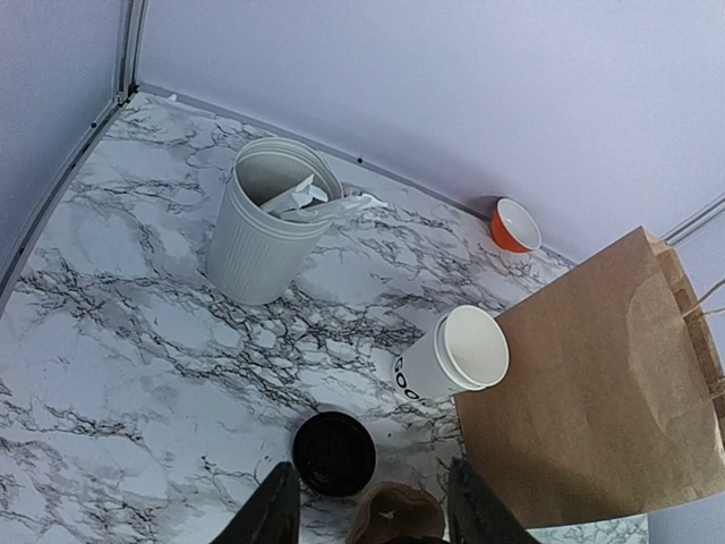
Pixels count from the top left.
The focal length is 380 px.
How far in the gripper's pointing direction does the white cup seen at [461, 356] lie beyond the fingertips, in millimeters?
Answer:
237 millimeters
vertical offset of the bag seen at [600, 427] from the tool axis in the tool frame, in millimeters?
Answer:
Down 168 millimeters
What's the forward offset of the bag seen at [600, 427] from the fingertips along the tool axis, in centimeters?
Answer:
15.4 centimeters
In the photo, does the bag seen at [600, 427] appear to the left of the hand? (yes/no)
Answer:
No
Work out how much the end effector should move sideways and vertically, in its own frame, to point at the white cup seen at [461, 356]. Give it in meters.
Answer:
Right 0.089 meters; down 0.133 meters
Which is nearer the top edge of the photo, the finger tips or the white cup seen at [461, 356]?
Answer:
The white cup seen at [461, 356]
